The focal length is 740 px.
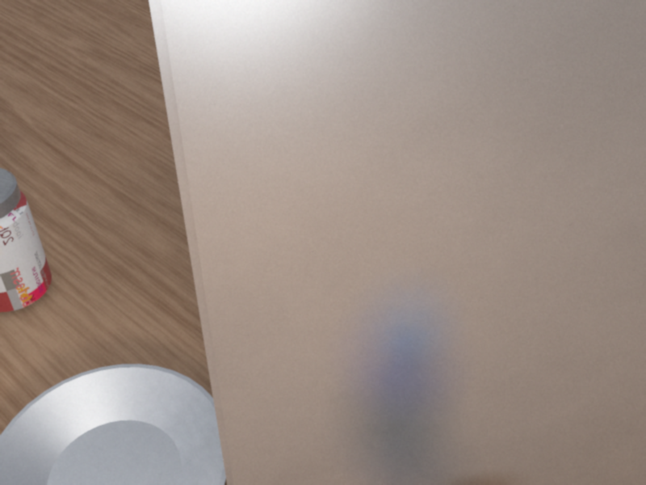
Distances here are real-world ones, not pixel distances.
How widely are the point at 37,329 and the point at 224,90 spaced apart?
0.41 meters

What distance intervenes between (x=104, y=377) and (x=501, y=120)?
359 mm

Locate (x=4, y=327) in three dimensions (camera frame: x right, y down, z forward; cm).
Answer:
(-24.0, 6.4, 55.5)

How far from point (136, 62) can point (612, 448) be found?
27.31 inches

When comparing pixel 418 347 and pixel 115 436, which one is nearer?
pixel 418 347

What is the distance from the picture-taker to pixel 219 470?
442 mm

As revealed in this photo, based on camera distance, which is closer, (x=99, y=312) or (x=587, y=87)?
(x=587, y=87)

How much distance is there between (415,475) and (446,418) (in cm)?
4.6

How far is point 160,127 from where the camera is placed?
76.3cm

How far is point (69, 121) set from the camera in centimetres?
77.2

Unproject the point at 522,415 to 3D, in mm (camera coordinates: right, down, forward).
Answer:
(92, 79, 338)

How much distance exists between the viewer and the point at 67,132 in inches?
29.79

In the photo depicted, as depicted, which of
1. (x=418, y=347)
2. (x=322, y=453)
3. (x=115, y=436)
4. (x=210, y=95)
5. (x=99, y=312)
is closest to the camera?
(x=210, y=95)

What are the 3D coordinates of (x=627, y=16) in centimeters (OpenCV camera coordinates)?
(8.7, -6.4, 21.1)

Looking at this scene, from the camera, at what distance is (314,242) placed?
0.25m

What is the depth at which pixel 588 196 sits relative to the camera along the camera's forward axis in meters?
0.25

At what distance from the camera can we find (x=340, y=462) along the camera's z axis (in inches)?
13.41

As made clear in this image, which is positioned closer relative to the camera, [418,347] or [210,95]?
[210,95]

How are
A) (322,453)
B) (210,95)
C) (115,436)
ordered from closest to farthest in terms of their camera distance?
(210,95)
(322,453)
(115,436)

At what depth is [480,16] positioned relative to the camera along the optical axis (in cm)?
20.3

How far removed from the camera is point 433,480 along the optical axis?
0.36m

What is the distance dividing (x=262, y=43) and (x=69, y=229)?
19.26 inches

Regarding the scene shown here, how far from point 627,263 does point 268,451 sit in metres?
0.17
